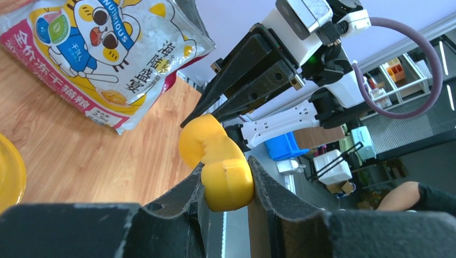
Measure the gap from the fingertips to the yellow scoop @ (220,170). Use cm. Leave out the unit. 3.9
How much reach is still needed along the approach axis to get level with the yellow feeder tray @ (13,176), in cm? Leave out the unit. 7.8
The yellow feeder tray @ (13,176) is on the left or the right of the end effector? left
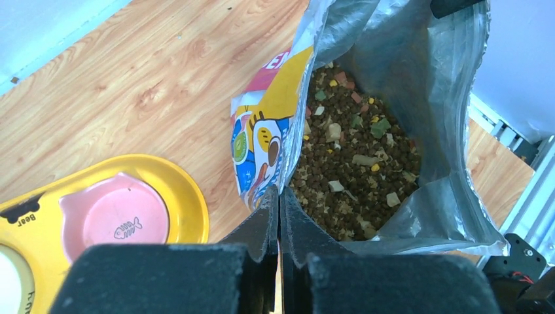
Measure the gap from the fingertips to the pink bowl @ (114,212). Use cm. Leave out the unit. 33.0
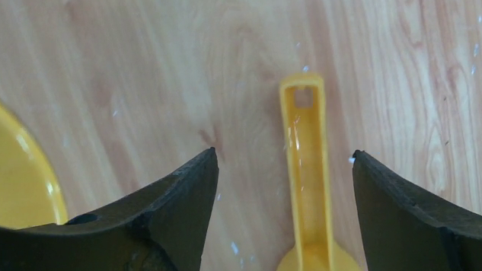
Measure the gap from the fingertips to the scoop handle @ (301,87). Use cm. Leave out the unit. 5.0
